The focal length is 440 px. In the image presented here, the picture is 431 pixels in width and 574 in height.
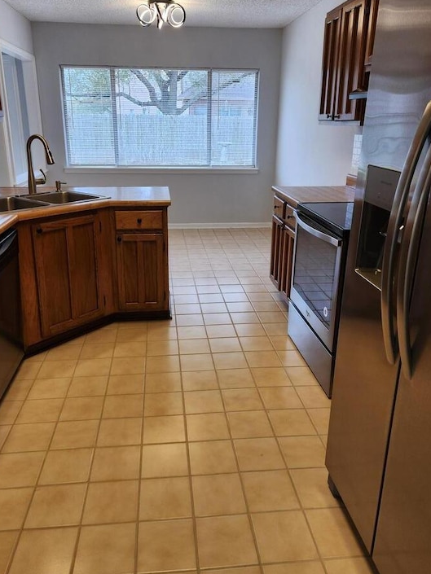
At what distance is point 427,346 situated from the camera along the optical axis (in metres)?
1.12

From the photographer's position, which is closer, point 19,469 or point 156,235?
point 19,469

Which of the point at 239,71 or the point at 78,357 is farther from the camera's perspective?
the point at 239,71

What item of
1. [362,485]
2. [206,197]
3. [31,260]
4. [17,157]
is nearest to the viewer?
[362,485]

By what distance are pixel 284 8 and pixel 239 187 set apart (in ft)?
7.27

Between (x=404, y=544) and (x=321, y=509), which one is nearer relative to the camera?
(x=404, y=544)

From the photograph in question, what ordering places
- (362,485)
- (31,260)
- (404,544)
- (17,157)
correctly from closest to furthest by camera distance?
1. (404,544)
2. (362,485)
3. (31,260)
4. (17,157)

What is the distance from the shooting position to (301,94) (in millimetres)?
4798

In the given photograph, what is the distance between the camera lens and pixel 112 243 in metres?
3.01

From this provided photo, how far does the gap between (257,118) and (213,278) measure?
269 centimetres

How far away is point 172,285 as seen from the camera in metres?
4.02

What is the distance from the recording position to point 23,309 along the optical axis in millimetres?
2591

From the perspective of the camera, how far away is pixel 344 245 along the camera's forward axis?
2.17 metres

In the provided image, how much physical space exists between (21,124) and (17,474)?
14.7 ft

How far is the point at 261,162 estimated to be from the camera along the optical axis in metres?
5.91

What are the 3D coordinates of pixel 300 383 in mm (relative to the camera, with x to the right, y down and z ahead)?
(480, 548, 2545)

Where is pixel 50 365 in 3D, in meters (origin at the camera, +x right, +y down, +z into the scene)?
(-1.01, 0.47, 2.67)

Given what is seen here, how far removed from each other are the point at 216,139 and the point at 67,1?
2392mm

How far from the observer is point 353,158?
363 centimetres

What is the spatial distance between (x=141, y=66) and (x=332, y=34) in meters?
2.98

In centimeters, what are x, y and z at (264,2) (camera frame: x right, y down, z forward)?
(47, -274, 410)

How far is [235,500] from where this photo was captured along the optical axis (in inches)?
69.6

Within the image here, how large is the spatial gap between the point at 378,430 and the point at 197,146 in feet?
16.5
